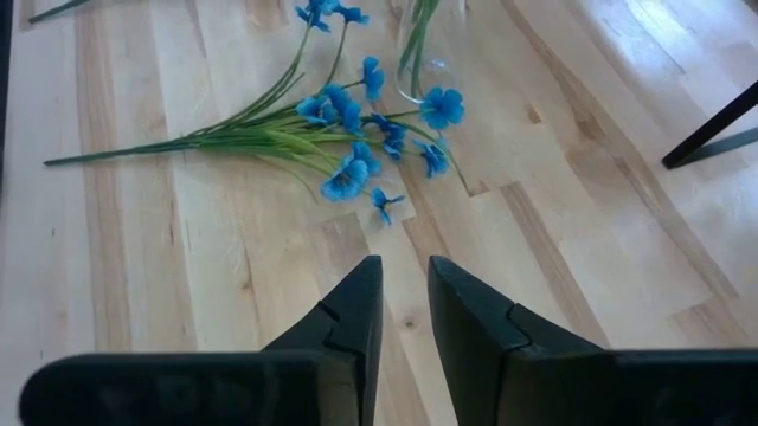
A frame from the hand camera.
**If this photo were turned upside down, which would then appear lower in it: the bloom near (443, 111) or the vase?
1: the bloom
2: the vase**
2: the vase

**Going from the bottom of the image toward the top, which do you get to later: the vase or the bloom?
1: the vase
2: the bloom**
1: the vase

